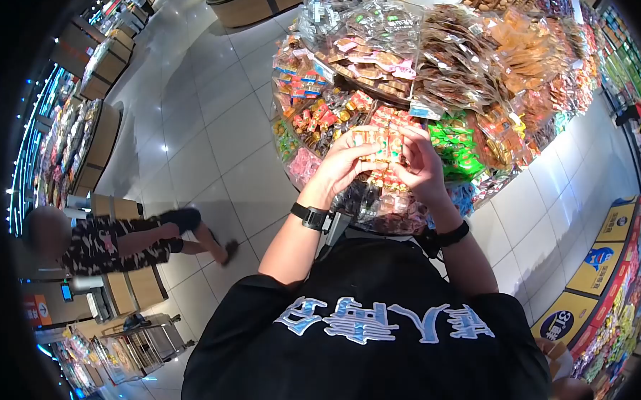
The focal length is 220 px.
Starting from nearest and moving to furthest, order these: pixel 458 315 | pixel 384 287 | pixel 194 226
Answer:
pixel 458 315 < pixel 384 287 < pixel 194 226

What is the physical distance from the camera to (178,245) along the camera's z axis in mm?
1223

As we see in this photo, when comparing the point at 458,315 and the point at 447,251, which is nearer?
the point at 458,315

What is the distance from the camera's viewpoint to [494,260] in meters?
1.349

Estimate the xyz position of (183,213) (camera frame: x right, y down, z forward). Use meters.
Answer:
(-0.836, 0.076, 1.141)

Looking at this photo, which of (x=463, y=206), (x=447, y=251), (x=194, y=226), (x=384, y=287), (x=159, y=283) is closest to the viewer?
(x=384, y=287)

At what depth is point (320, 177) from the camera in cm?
37.6

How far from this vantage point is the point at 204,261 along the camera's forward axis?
5.082ft

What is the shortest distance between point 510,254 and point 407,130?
1.837 meters

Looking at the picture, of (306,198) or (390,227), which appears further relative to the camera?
(390,227)

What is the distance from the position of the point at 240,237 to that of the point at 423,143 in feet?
5.186

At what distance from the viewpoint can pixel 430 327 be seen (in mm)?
198

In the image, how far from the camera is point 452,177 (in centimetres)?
62.8

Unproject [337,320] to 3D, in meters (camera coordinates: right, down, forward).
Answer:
(0.017, 0.140, 0.227)

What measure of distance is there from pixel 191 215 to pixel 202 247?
290 mm

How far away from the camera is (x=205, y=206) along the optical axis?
173.1 cm

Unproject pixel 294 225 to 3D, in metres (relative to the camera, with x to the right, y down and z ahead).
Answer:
(-0.046, 0.044, 0.380)

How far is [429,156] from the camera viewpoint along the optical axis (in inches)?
12.78

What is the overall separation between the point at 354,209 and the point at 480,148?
0.537 m

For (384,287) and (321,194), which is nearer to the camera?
(384,287)

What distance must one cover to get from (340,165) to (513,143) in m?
0.624

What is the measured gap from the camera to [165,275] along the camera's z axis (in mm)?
1677

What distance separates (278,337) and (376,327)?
11.1 cm
